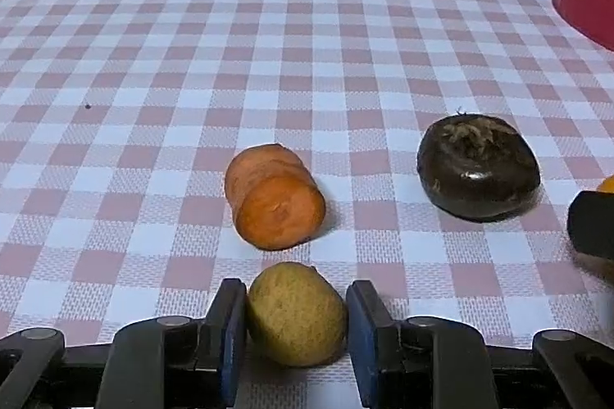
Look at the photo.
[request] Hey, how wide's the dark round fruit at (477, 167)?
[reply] 4.2 centimeters
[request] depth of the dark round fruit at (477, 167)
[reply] 19.5 centimeters
